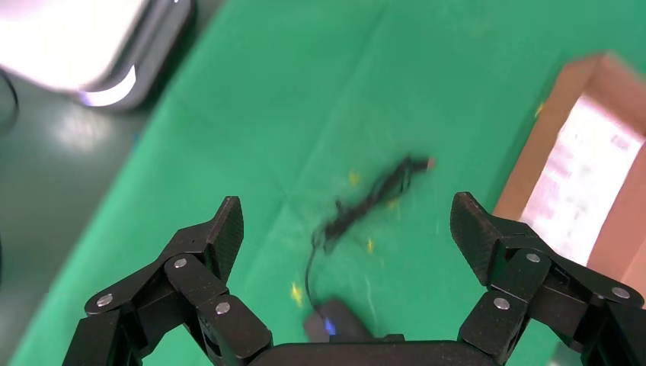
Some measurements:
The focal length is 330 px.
1. how far apart the surface at x=291, y=332 and the surface at x=162, y=284
Give it in cm.
Around 31.5 centimeters, point to point.
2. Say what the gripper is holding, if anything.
Nothing, it's empty
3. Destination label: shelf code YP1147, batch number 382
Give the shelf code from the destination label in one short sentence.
The shelf code is YP1147.
4. Estimate the real-world distance between the surface at x=557, y=153 and the mouse at x=336, y=329. Give it in cm.
approx 37.2 centimeters
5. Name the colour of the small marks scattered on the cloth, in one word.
Yellow
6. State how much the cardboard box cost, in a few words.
Can't tell from the photo
